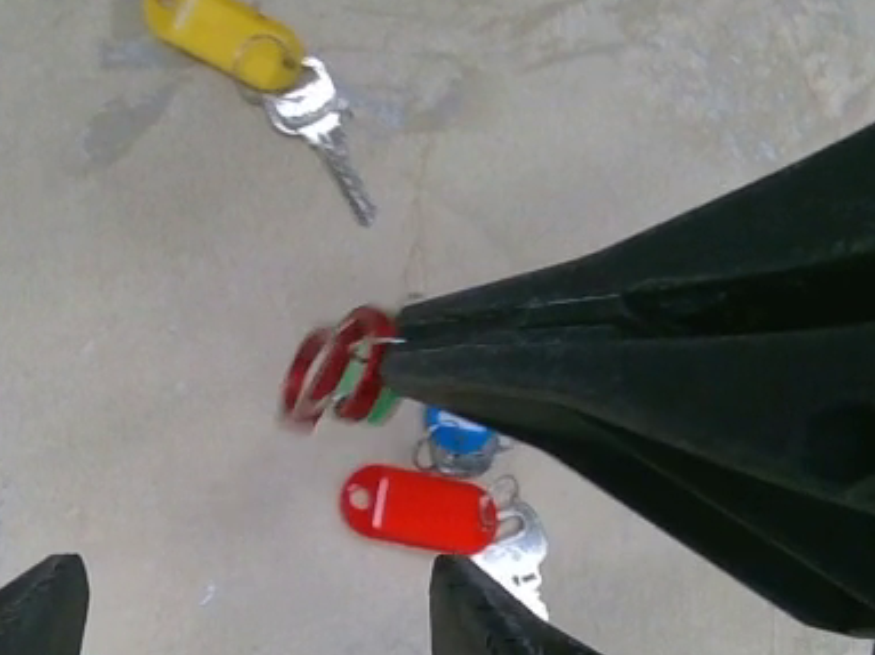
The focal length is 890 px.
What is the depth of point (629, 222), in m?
0.29
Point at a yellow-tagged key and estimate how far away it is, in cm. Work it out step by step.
Location: (199, 19)
Edge pixels: (208, 62), (239, 3)
Span in pixels = √((239 − 208)² + (62 − 3)²) = 67 px
Actual span ≈ 2.0 cm
Depth = focal length × actual span / span in pixels = 890 × 2.0 / 67 = 26.6 cm
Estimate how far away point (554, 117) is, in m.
0.29
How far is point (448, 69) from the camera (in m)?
0.28
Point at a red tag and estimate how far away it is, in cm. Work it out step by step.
Location: (423, 510)
Edge pixels: (344, 494), (496, 525)
Span in pixels = √((496 − 344)² + (525 − 494)²) = 155 px
Actual span ≈ 4.8 cm
Depth = focal length × actual span / span in pixels = 890 × 4.8 / 155 = 27.6 cm
